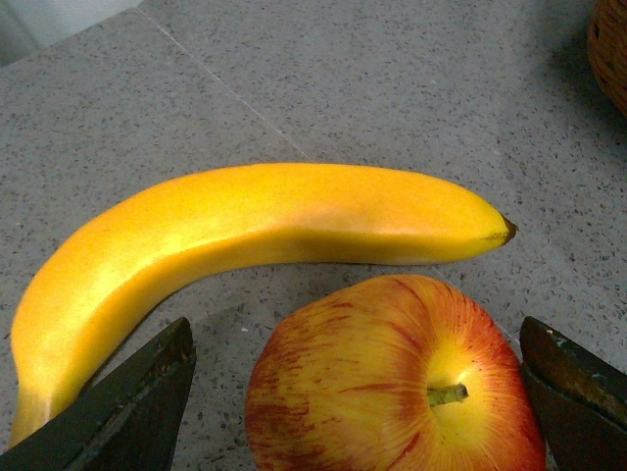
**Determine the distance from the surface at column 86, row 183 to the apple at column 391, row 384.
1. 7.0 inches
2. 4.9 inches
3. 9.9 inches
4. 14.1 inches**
1.

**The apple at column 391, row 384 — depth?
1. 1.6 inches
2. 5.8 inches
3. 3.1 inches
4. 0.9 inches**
3.

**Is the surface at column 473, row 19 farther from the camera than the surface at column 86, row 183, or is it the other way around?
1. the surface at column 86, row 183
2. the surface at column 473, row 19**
2.

